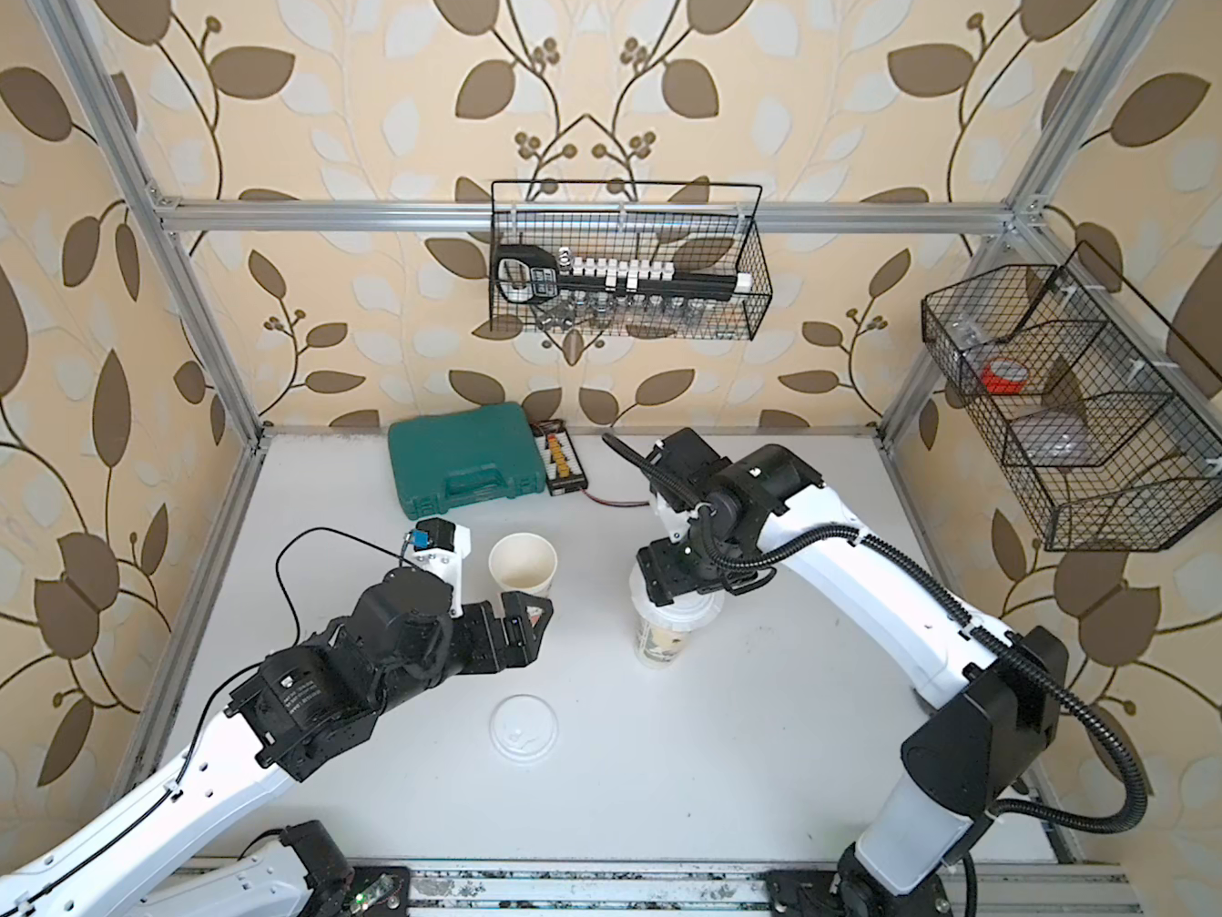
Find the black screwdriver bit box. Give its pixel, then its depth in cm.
(554, 431), 122.5 cm
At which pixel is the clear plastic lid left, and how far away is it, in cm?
(524, 728), 87.7 cm
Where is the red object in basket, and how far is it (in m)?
(991, 380), 0.828 m
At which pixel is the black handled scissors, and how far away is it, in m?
(527, 272), 0.852 m
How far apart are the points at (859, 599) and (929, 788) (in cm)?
14.8
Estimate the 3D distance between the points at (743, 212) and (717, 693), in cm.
66.7
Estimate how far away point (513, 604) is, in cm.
60.7
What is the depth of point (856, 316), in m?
1.09
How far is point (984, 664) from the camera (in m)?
0.45
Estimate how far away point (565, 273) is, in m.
0.84
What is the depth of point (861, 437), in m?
1.24
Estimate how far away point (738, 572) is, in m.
0.72
